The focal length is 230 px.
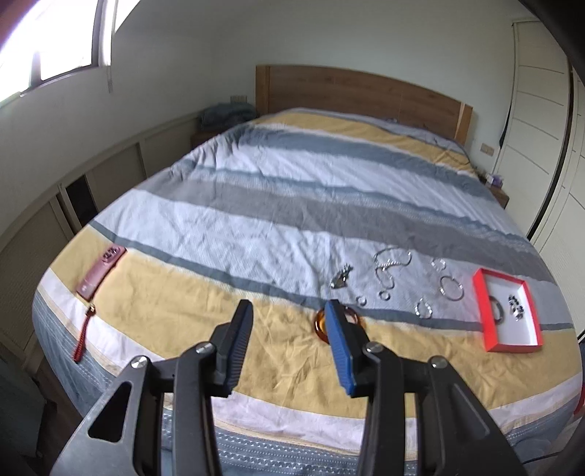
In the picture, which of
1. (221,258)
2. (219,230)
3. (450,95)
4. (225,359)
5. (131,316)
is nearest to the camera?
(225,359)

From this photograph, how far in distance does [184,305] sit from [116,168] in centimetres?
123.9

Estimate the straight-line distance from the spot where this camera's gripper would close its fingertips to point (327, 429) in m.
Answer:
0.223

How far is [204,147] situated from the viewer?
0.882 m

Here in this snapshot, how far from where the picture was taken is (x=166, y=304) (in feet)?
1.109

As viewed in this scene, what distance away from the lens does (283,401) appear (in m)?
0.249

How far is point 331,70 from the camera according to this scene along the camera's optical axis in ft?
4.414

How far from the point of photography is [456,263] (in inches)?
17.71

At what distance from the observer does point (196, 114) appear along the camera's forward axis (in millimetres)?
1560

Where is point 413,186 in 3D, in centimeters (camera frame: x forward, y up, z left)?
(76.5, 23.7, -48.7)

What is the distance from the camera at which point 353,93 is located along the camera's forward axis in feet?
4.672

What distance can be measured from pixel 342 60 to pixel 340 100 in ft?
1.218

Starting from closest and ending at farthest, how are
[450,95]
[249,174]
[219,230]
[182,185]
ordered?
[219,230] < [182,185] < [249,174] < [450,95]

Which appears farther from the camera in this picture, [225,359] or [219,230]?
[219,230]

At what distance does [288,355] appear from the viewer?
0.982ft

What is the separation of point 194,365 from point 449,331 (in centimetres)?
43.2

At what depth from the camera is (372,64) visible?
1.247 m

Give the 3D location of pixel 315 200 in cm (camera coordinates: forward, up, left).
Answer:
(62.7, 13.2, -7.3)

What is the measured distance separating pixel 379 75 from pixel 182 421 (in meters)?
1.985

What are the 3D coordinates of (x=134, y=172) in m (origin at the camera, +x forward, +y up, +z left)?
(1.162, 0.488, 1.019)

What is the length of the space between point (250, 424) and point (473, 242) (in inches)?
28.51

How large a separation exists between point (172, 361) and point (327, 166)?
0.855m

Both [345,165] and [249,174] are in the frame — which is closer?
[249,174]

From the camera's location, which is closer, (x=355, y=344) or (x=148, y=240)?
(x=355, y=344)

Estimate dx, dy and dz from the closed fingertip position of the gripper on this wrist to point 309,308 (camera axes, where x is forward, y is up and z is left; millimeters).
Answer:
(234, -68, -33)

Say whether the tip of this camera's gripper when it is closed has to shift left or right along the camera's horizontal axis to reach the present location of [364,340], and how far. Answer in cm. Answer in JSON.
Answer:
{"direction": "right", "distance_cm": 3.2}

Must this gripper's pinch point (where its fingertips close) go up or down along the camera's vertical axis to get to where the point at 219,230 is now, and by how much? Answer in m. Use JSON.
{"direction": "up", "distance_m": 0.071}
